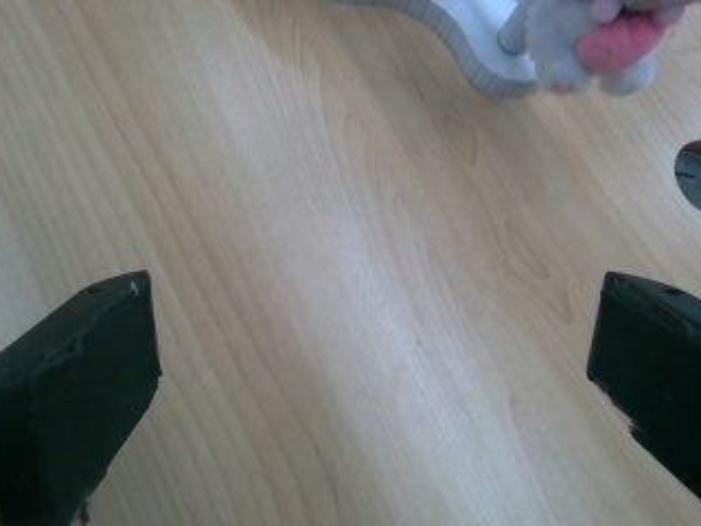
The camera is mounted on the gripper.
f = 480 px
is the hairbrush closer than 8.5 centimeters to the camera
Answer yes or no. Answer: hairbrush not visible
